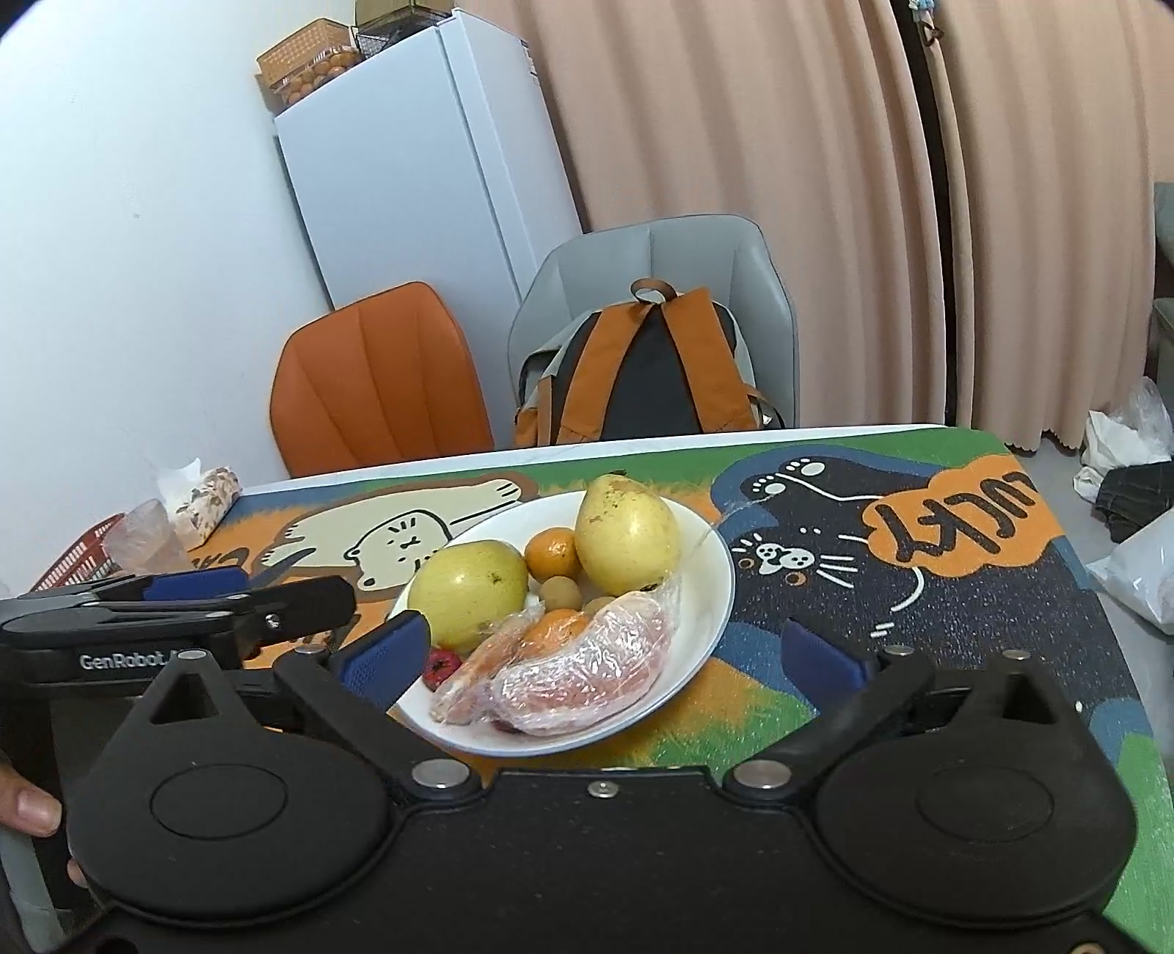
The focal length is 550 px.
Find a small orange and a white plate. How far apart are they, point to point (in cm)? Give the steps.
Small orange: pixel (552, 555), depth ~ 33.7 cm
White plate: pixel (706, 568), depth ~ 29.7 cm
Gap across the image ~ 8.9 cm
Depth gap = 33.7 - 29.7 = 4.0 cm
Straight-line distance = sqrt(gap across the image**2 + depth gap**2) = sqrt(8.9**2 + 4.0**2) = 9.8 cm
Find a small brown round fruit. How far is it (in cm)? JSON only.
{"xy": [560, 591], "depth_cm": 31.8}
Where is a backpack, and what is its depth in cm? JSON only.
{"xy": [633, 369], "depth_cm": 73.9}
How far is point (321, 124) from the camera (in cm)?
91.3
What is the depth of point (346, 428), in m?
1.106
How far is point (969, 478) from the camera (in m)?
0.343
